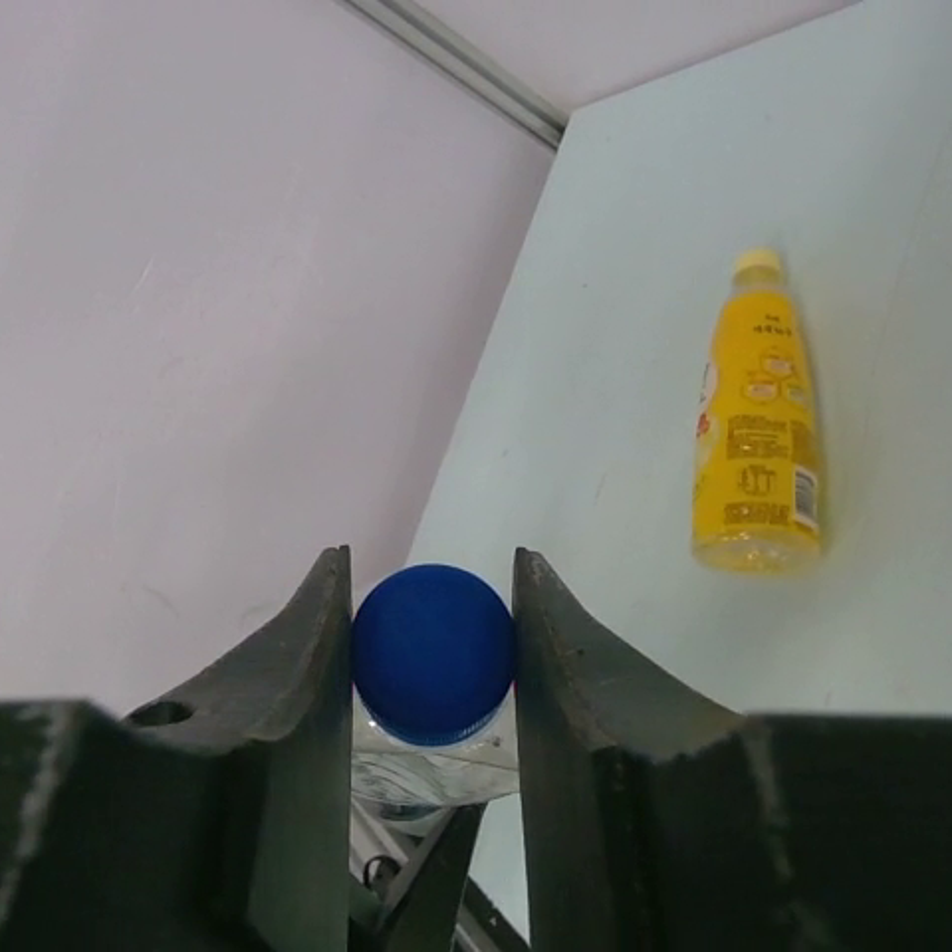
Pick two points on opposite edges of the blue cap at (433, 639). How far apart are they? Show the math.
Actual size: about 2.9 cm
Edge pixels: (433, 566), (433, 744)
Apparent size = 744 - 566 = 178 px
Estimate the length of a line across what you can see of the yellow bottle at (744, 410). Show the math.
Actual size: about 6.2 cm
Edge pixels: (701, 410), (814, 410)
Apparent size = 814 - 701 = 113 px
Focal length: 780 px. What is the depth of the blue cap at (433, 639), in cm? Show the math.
Depth = focal length * actual size / apparent size = 780 * 2.9 / 178 = 12.7 cm
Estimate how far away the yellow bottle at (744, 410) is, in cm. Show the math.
Depth = focal length * actual size / apparent size = 780 * 6.2 / 113 = 42.8 cm
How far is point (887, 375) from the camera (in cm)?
44.1
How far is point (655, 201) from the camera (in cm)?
66.1
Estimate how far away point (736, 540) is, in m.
0.418
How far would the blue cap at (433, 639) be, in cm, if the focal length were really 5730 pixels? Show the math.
Depth = focal length * actual size / apparent size = 5730 * 2.9 / 178 = 93.4 cm
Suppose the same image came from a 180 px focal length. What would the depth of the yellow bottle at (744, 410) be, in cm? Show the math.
Depth = focal length * actual size / apparent size = 180 * 6.2 / 113 = 9.9 cm
